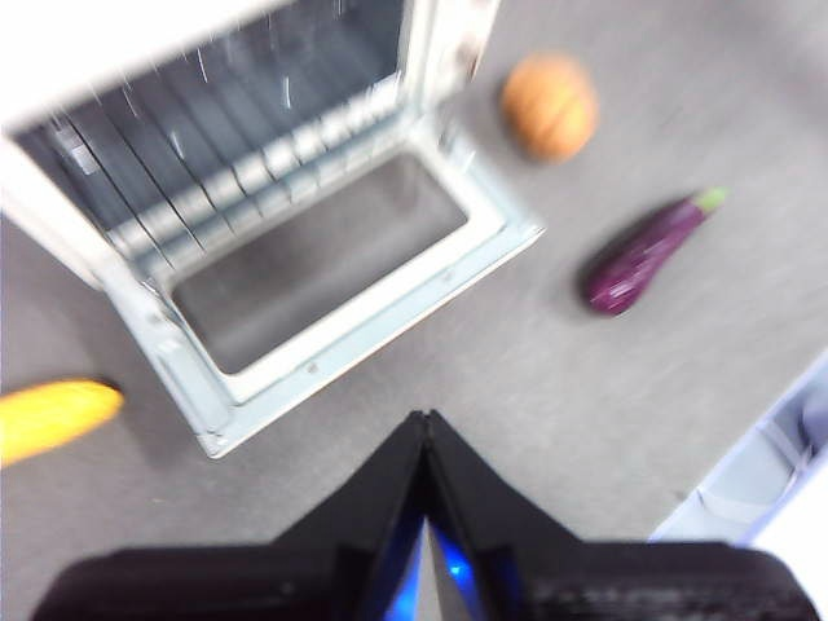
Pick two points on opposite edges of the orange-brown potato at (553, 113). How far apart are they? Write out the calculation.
Real size ≈ 9.3 cm
Endpoints: (526, 58), (574, 154)
Apparent size = sqrt((574 - 526)^2 + (154 - 58)^2) = 107 px
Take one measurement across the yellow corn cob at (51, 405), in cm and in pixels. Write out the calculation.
Real size ≈ 4.4 cm
Endpoints: (43, 384), (66, 443)
Apparent size = sqrt((66 - 43)^2 + (443 - 384)^2) = 63 px
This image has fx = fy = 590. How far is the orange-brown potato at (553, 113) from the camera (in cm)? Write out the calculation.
Distance from the camera = focal length * real size / apparent size = 590 * 9.3 / 107 = 51.3 cm
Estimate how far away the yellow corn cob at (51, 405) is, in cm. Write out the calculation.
Distance from the camera = focal length * real size / apparent size = 590 * 4.4 / 63 = 41.2 cm
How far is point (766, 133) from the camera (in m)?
0.57
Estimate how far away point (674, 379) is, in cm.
48.8
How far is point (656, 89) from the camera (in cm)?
57.6
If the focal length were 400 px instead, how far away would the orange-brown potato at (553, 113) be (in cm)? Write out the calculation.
Distance from the camera = focal length * real size / apparent size = 400 * 9.3 / 107 = 34.8 cm
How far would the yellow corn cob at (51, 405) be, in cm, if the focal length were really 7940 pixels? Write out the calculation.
Distance from the camera = focal length * real size / apparent size = 7940 * 4.4 / 63 = 554.5 cm
